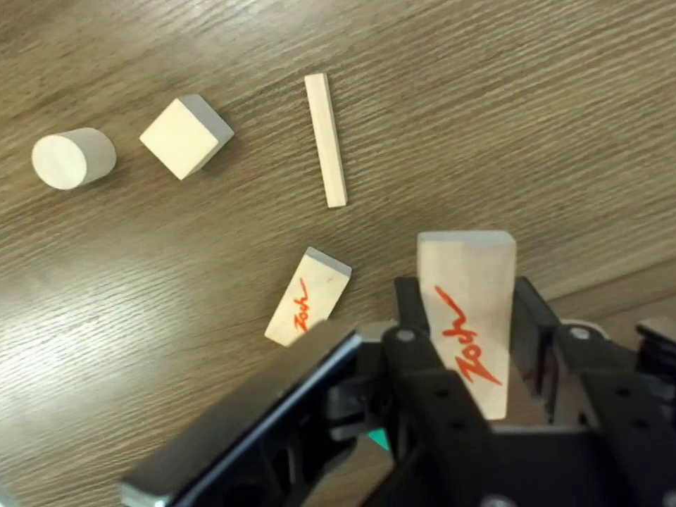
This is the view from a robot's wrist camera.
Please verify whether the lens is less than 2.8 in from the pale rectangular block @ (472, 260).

No

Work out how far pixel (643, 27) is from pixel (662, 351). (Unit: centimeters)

19.5

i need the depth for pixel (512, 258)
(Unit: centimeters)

15.5

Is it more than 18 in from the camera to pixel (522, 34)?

No

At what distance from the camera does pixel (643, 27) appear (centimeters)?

23.8

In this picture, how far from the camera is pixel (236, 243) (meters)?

0.310

